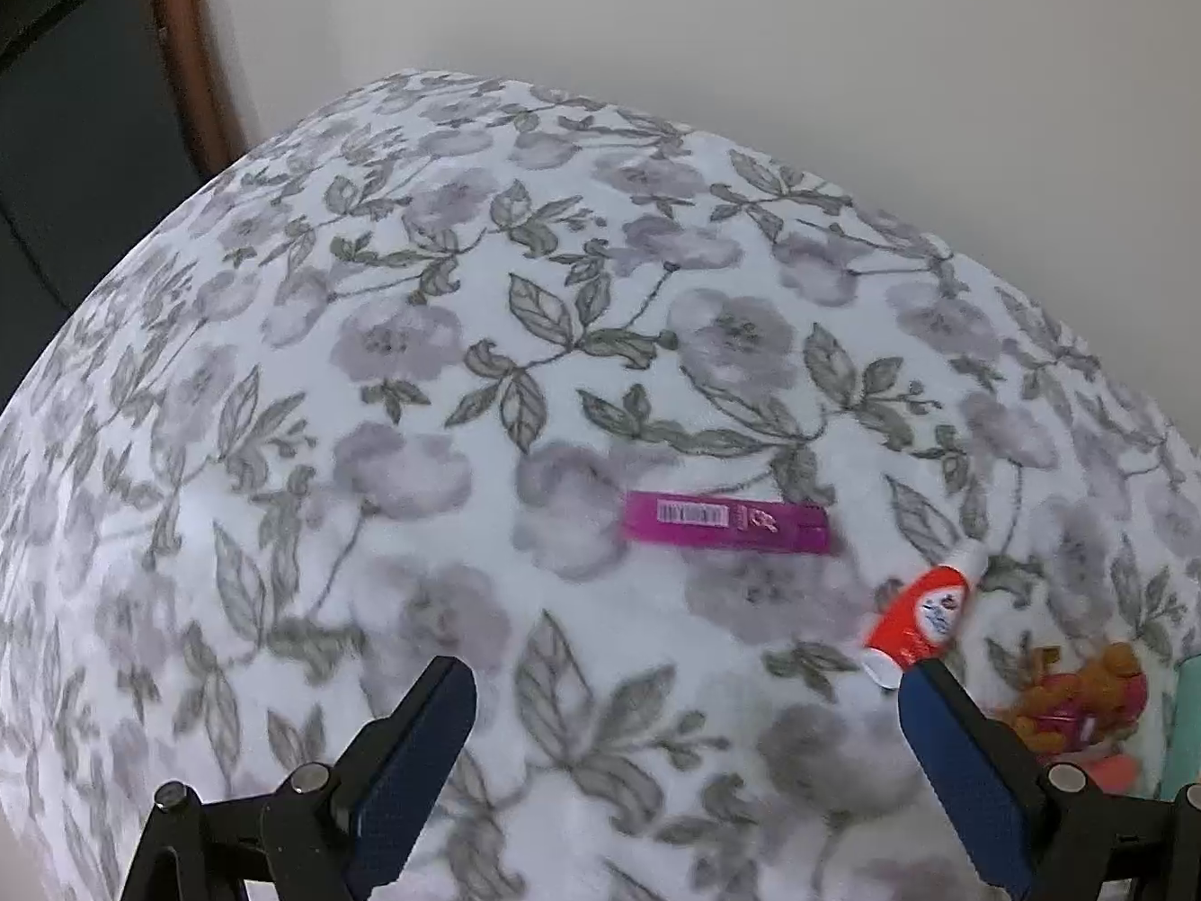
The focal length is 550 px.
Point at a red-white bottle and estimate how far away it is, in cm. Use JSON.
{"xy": [918, 625], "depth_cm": 19.3}
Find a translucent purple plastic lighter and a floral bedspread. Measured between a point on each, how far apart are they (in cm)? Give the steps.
Translucent purple plastic lighter: at (678, 520), depth ≈ 20.9 cm
Floral bedspread: at (343, 431), depth ≈ 21.6 cm
Difference in the image plane ≈ 15.8 cm
Depth difference = 21.6 - 20.9 = 0.7 cm
Total distance = sqrt(difference in the image plane^2 + depth difference^2) = sqrt(15.8^2 + 0.7^2) = 15.8 cm
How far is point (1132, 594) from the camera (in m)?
0.23
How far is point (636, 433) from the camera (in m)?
0.23
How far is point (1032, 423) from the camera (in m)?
0.27
